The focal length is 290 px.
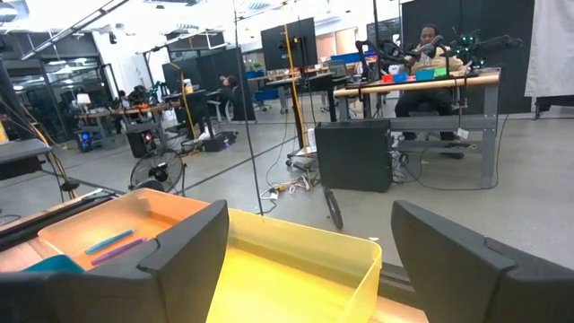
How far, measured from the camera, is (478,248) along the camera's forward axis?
0.225 feet

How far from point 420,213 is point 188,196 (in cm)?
324.2

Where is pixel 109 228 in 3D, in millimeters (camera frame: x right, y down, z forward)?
(-344, 127, 569)

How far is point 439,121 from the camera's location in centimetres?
244.4

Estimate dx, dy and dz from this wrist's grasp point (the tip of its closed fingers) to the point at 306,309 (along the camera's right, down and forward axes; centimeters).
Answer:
(1.4, 14.1, 20.9)

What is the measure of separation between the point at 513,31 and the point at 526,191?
2.49 meters

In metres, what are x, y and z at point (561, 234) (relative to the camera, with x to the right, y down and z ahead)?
(1.611, 0.410, 1.670)

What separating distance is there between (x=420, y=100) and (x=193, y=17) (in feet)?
15.78

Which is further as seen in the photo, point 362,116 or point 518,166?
point 362,116

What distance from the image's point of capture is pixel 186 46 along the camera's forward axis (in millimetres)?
5780

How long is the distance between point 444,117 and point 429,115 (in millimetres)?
287

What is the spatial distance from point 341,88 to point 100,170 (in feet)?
13.18

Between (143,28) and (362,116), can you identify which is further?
(143,28)

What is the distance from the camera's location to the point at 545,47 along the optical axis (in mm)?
3478

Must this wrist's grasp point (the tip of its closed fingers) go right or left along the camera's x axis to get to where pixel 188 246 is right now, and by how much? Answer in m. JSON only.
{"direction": "left", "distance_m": 0.034}

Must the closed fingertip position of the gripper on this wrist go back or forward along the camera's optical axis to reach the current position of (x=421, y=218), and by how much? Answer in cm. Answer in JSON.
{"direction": "back", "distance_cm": 2.0}

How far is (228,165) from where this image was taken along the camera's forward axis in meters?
3.99

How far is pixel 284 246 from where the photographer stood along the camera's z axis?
15.49 inches

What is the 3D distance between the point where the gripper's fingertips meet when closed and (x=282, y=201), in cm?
255.3

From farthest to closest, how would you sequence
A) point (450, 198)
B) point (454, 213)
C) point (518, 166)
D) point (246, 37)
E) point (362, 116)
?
point (246, 37) → point (362, 116) → point (518, 166) → point (450, 198) → point (454, 213)

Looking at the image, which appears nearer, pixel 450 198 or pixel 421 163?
pixel 450 198

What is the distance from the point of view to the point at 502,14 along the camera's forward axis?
3505 millimetres

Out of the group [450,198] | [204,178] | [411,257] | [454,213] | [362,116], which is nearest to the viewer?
[411,257]

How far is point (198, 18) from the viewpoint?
5.67 metres

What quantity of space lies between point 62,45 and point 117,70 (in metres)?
1.00

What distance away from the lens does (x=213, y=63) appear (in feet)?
17.23

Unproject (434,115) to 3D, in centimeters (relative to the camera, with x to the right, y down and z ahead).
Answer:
(140.2, -45.3, 269.5)
